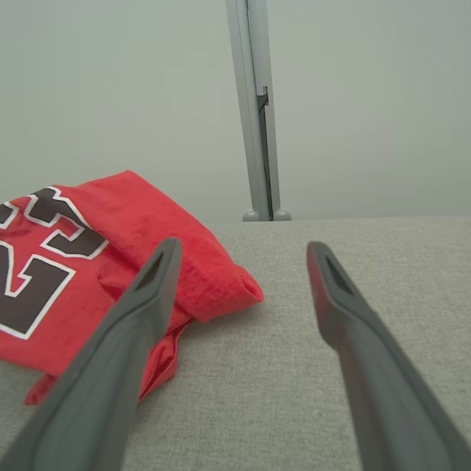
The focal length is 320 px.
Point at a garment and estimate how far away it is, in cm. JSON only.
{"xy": [41, 265], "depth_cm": 17.9}
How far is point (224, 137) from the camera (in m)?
0.648
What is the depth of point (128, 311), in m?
0.077
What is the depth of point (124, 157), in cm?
70.7
